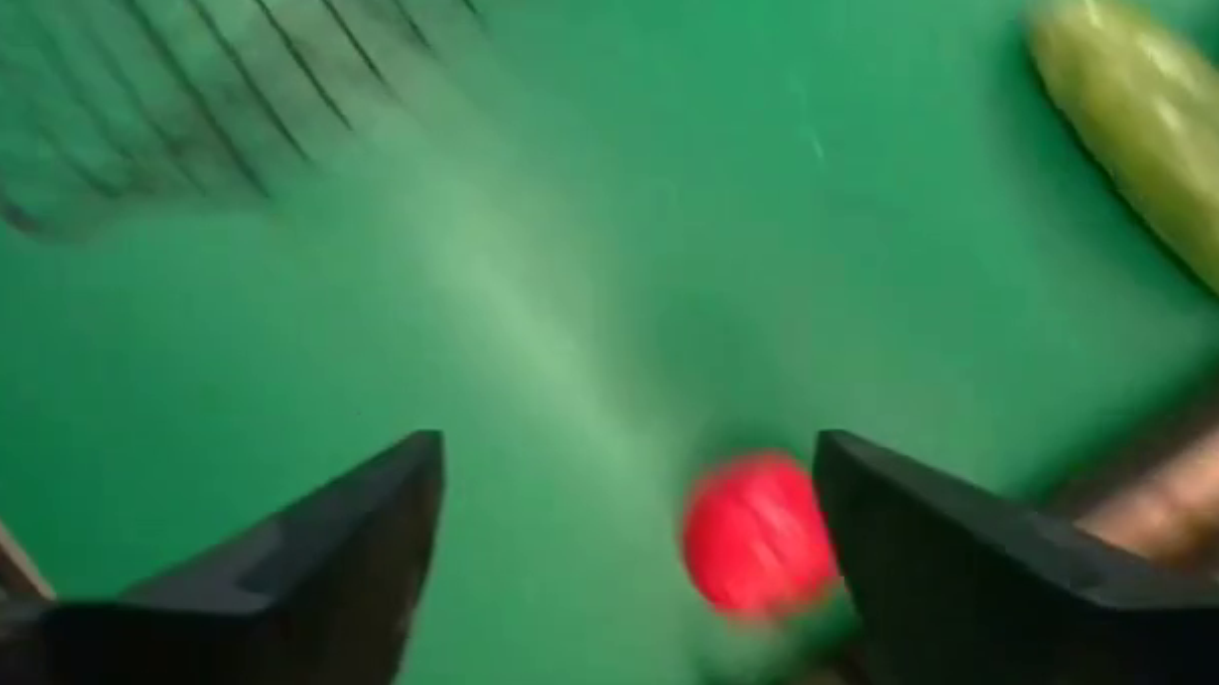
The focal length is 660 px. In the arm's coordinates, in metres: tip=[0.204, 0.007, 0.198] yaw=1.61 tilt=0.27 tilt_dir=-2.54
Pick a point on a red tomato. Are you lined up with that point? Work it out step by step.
Red tomato: at (760, 534)
Where the gripper would land: (674, 340)
Offset right in the picture ≈ 0.039 m
Offset up in the picture ≈ -0.079 m
Picture right, in the arm's axes = (cos(yaw), sin(yaw)) = (cos(1.61), sin(1.61)) = (-0.039, 0.999)
Picture up, in the arm's axes = (-sin(yaw), cos(yaw)) = (-0.999, -0.039)
Move = offset right × picture right + offset up × picture up = 0.039 × (-0.039, 0.999) + (-0.079) × (-0.999, -0.039) = (0.077, 0.042) m
Target = tip + move = (0.204, 0.007) + (0.077, 0.042) = (0.281, 0.049) m
Length of the move = √(0.077² + 0.042²) = 0.088 m
Lined up (within 0.02 m)? 0.088 ≥ 0.02, so no
